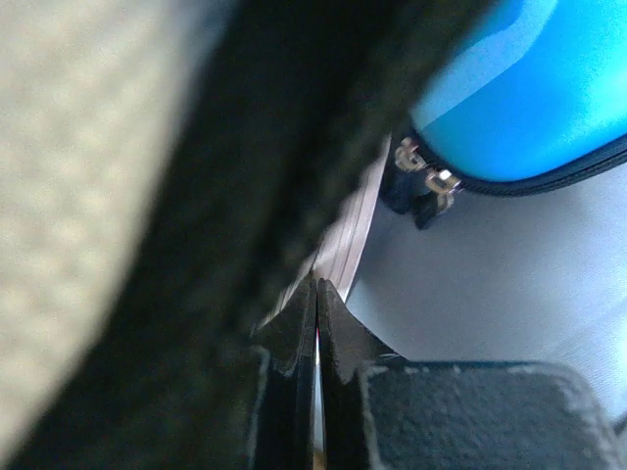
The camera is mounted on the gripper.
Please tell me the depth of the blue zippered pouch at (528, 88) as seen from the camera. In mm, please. 95 millimeters.
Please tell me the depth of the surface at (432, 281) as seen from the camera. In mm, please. 150 millimeters.
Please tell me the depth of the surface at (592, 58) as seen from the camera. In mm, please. 86 millimeters.
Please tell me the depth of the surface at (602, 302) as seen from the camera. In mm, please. 116 millimeters.
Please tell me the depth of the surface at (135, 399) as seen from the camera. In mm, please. 32 millimeters.
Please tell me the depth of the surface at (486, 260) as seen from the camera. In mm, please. 136 millimeters.
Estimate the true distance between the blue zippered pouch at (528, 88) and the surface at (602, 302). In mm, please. 70 millimeters.
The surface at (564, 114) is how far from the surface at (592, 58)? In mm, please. 13 millimeters.
